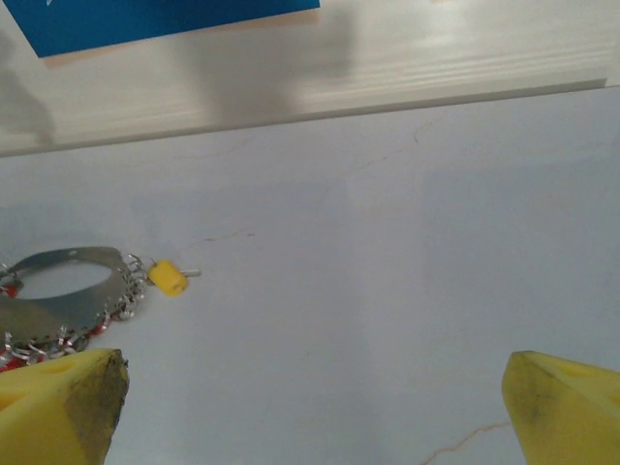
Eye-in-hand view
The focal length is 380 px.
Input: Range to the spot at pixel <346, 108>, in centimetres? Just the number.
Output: 53.7
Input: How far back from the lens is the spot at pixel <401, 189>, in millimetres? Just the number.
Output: 372
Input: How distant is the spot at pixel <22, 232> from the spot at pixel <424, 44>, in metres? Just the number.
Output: 0.537
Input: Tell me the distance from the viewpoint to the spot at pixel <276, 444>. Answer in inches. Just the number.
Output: 8.6
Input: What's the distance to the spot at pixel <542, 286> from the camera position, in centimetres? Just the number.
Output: 26.3
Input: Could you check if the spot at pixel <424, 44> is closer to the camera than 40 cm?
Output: no
